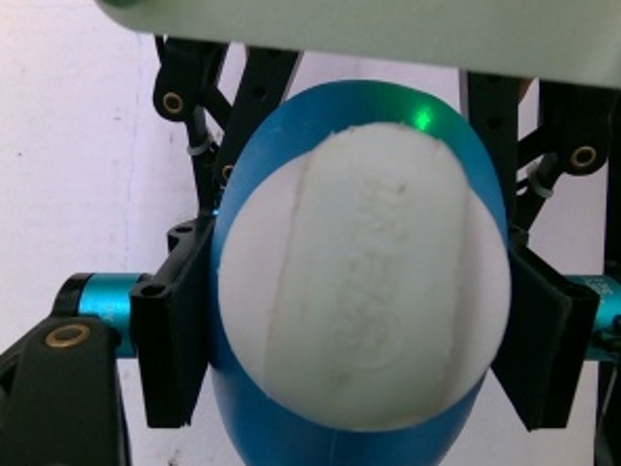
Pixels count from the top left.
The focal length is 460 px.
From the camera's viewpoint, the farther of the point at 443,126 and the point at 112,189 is the point at 112,189.
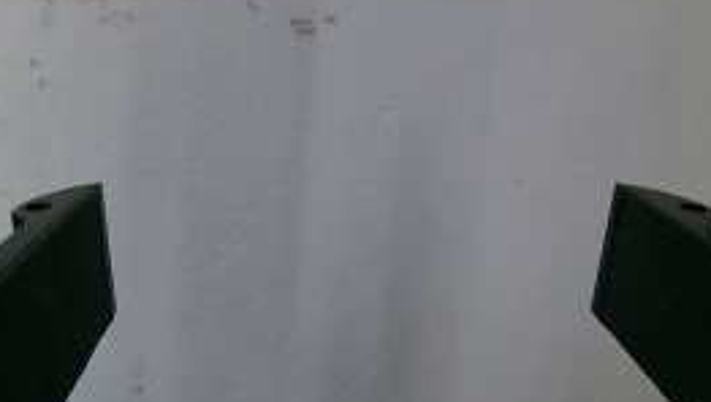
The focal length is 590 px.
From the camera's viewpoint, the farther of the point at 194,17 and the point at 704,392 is the point at 194,17.
